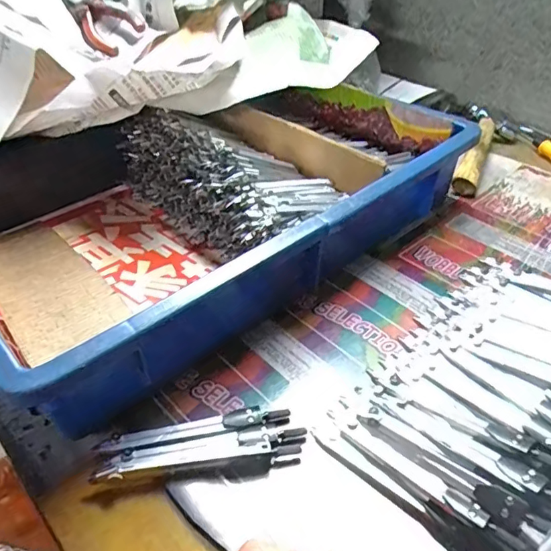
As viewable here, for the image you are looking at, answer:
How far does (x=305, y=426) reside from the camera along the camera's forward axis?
30.7 cm

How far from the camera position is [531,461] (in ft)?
0.835

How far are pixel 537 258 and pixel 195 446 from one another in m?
0.320

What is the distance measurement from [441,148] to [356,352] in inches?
7.40

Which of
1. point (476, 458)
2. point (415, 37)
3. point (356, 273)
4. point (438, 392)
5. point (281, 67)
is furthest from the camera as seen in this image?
point (415, 37)

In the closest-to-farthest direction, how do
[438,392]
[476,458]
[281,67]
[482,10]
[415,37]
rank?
[476,458] < [438,392] < [281,67] < [482,10] < [415,37]

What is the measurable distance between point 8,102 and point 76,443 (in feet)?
0.921

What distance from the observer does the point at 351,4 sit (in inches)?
23.29

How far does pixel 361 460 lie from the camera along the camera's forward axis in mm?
288

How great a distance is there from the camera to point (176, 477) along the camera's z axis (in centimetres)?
28.1

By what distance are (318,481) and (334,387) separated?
0.060 m

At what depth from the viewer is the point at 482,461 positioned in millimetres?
263

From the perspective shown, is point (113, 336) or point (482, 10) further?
point (482, 10)

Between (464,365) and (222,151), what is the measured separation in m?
0.246

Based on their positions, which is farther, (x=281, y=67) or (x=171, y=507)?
(x=281, y=67)

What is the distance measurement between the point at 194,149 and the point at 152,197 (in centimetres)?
8.5

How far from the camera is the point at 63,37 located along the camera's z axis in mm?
721

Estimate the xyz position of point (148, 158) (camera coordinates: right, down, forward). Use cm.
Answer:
(-12.4, -11.4, 49.1)

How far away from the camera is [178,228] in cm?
46.8

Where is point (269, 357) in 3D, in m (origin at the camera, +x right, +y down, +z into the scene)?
(-0.004, 0.058, 0.354)

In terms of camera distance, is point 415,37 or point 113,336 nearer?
point 113,336

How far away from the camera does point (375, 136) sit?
52.8 cm

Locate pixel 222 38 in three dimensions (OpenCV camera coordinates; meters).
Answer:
(-0.054, -0.238, 0.506)
